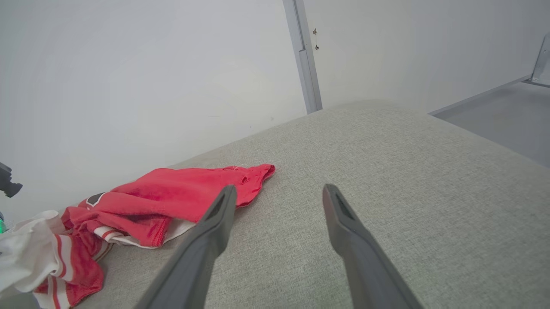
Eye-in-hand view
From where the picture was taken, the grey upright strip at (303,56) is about 0.584 m away.
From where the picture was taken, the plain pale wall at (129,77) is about 0.470 m away.
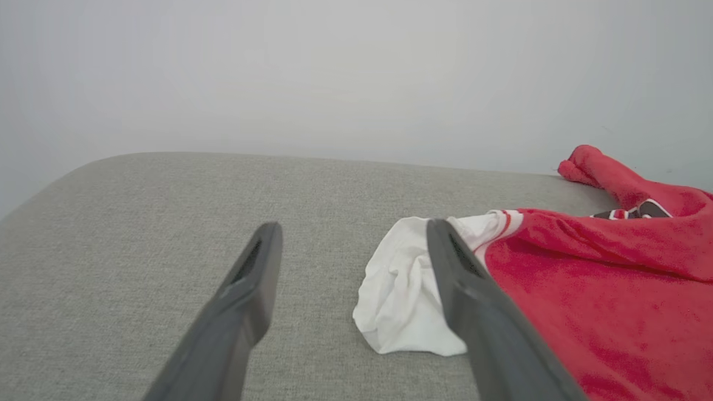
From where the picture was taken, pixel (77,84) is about 0.549 m away.
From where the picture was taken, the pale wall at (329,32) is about 0.508 m away.
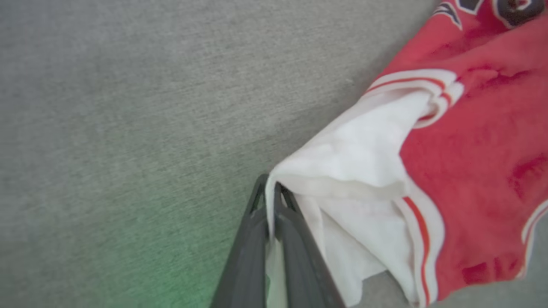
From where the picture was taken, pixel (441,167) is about 0.121 m away.
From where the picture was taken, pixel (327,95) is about 0.128 m away.
